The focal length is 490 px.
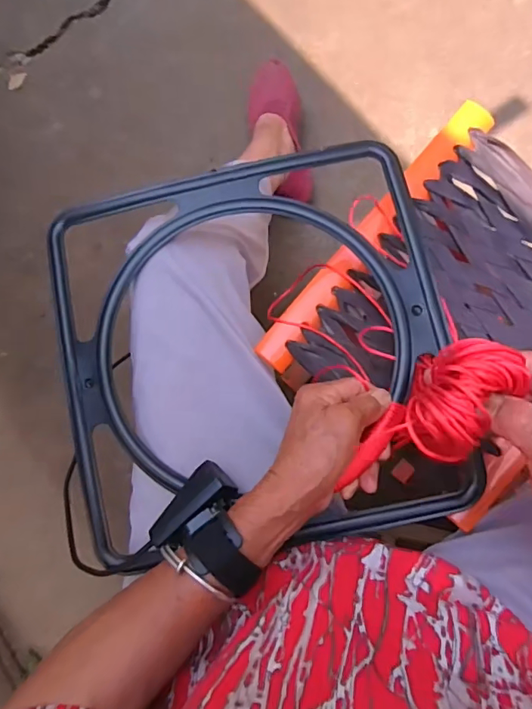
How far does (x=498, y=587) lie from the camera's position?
0.392 metres

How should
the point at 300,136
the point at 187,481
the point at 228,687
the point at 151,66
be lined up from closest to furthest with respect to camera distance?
the point at 228,687 < the point at 187,481 < the point at 300,136 < the point at 151,66

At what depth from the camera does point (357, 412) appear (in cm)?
35.7

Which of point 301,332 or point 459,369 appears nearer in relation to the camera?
point 459,369

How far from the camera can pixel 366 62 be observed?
0.856 meters

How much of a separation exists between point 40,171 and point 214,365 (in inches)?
26.25

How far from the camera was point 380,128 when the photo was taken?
2.707 ft

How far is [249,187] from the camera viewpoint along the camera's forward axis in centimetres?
43.2

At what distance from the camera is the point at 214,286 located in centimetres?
44.7

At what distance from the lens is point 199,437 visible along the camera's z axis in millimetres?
420

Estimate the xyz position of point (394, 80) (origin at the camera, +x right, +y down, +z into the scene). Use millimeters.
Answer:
(223, -474, 847)

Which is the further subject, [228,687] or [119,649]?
[119,649]

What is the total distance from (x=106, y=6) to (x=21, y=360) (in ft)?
2.242

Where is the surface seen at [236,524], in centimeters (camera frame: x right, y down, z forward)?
(-2.0, 11.4, 33.0)

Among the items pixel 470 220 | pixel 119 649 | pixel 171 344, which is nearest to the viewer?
pixel 119 649

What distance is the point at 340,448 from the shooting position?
341 millimetres

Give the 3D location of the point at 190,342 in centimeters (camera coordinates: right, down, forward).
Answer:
(-6.5, -1.0, 42.5)

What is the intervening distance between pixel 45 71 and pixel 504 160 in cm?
84.1

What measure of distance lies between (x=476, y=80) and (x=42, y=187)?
0.780 m

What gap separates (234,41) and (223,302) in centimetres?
69.0

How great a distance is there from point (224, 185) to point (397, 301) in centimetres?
18.0

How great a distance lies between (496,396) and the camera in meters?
0.289

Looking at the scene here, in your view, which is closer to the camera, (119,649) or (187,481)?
(119,649)
